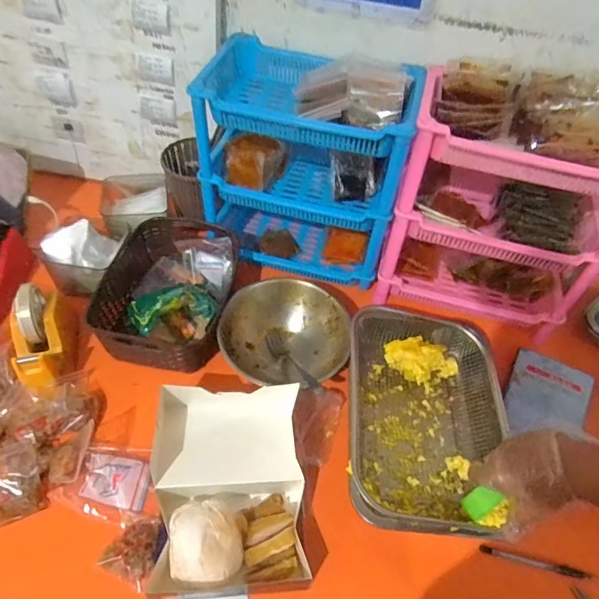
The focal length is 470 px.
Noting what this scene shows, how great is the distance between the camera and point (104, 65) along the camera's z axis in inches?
32.47

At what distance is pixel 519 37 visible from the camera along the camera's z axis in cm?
68.5

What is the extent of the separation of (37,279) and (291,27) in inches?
23.82

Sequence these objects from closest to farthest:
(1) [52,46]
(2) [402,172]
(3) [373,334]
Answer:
(2) [402,172] < (3) [373,334] < (1) [52,46]

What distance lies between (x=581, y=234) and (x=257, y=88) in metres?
0.55

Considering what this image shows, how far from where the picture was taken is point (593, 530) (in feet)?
1.88

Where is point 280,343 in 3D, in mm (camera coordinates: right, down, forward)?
(-30, 72, 756)

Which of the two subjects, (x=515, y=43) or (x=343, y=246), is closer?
(x=515, y=43)

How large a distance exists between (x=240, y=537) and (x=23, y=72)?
0.88 m

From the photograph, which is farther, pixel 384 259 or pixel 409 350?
pixel 384 259

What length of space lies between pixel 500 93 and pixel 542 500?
512mm

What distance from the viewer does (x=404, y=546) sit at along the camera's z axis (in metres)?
0.57

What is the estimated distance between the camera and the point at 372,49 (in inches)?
29.20

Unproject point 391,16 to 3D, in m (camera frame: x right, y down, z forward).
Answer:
(0.139, -0.426, 0.704)

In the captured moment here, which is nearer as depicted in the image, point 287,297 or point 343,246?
point 287,297

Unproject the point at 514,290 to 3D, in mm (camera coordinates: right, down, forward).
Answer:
(386, -17, 840)

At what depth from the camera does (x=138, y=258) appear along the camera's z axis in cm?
79.6

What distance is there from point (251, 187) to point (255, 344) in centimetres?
25.8

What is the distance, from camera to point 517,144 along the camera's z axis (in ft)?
2.20

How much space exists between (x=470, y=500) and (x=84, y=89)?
0.91 m

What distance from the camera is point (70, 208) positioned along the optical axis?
0.94 meters

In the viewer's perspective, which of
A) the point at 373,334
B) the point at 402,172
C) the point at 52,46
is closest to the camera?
the point at 402,172

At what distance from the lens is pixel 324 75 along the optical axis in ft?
2.13
